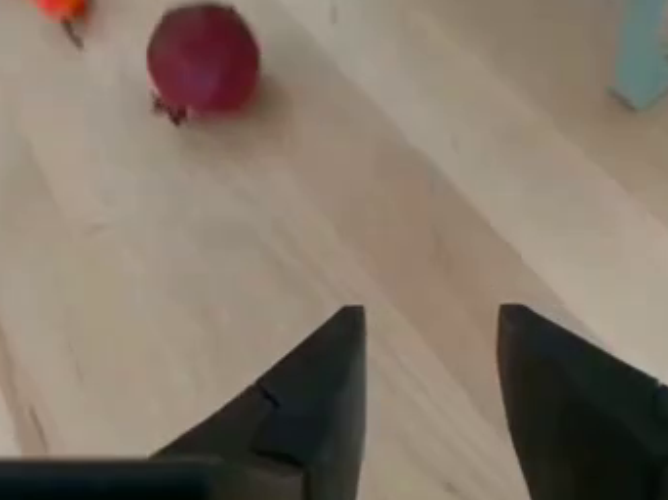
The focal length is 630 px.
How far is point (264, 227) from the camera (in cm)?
26.8
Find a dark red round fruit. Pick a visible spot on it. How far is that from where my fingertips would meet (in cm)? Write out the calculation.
Where the fingertips would meet: pixel (428, 328), depth ≈ 10.9 cm
Dark red round fruit: pixel (202, 43), depth ≈ 26.1 cm
Forward = object depth - fingertip depth = 26.1 - 10.9 = 15.2 cm
Right of the fingertips ≈ -7.9 cm
Down from the fingertips ≈ -9.2 cm
Total distance = √(forward² + right² + down²) = √(15.2² + (-7.9)² + (-9.2)²) = 19.4 cm
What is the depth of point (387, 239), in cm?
25.4
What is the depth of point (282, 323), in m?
0.249
